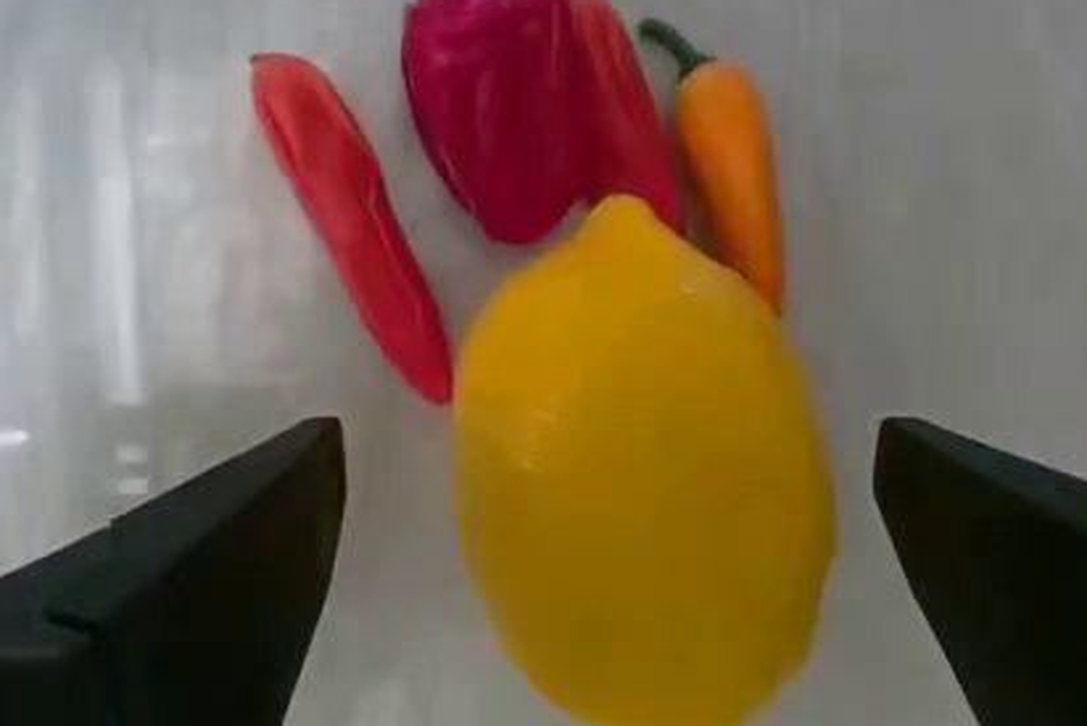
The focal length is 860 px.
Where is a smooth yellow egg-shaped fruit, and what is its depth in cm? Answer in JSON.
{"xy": [642, 450], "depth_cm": 9.1}
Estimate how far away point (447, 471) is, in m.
0.134
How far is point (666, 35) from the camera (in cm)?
14.1
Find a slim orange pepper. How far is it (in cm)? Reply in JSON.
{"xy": [718, 101], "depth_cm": 13.1}
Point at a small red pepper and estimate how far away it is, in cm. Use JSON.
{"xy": [325, 157], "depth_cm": 12.0}
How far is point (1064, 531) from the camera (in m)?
0.075
